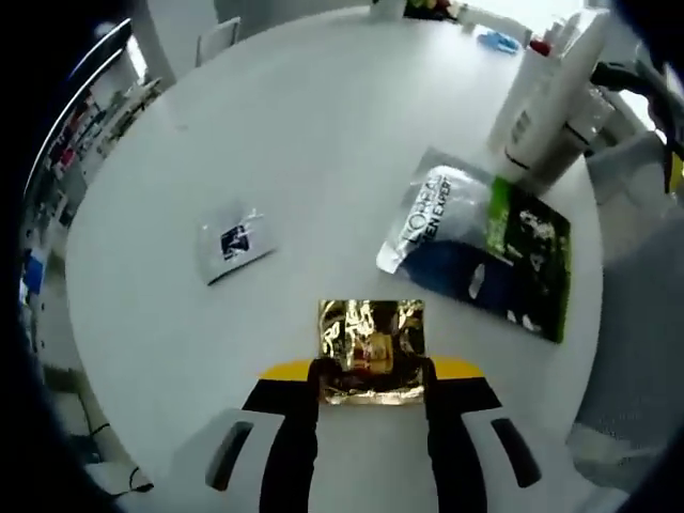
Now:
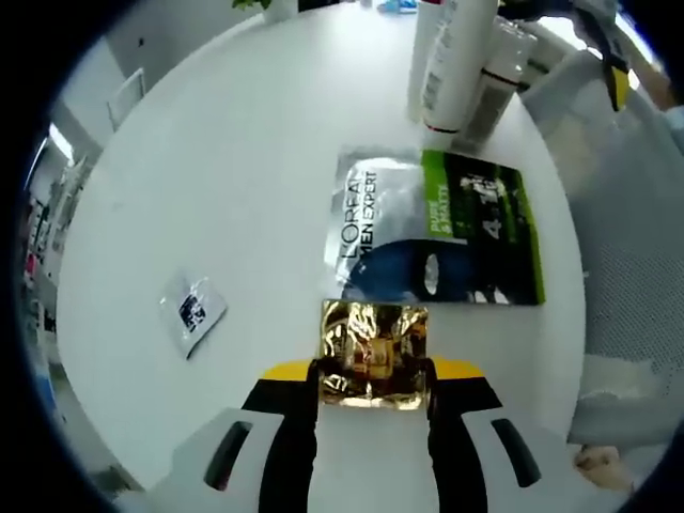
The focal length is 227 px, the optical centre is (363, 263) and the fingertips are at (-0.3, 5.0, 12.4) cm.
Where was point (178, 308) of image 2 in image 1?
[221, 234]
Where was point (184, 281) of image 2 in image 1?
[239, 211]
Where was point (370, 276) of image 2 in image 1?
[423, 264]
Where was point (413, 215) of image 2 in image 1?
[475, 225]
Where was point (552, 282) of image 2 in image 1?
[571, 329]
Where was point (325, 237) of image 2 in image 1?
[391, 219]
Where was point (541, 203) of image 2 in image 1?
[580, 258]
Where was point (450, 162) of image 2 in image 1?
[515, 194]
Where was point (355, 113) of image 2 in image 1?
[444, 125]
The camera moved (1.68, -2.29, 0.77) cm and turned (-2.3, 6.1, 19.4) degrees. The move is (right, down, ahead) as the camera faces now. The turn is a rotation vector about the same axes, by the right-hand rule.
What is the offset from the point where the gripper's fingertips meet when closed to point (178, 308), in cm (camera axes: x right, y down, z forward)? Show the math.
Match in image 1: (221, 234)
Lens distortion: too large to triangulate
Estimated depth ~ 13.1 cm
Right of the camera ~ -14.5 cm
Down from the camera ~ 3.5 cm
Offset = (right, down, depth) - fingertips = (-14.5, 3.5, 13.1) - (-0.3, 5.0, 12.4) = (-14.2, -1.5, 0.7) cm
Between the fingers? no
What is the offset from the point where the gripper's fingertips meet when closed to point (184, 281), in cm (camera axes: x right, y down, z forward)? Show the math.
Match in image 1: (239, 211)
Lens distortion: too large to triangulate
Estimated depth ~ 13.7 cm
Right of the camera ~ -14.2 cm
Down from the camera ~ 1.4 cm
Offset = (right, down, depth) - fingertips = (-14.2, 1.4, 13.7) - (-0.3, 5.0, 12.4) = (-13.9, -3.6, 1.3) cm
Between the fingers? no
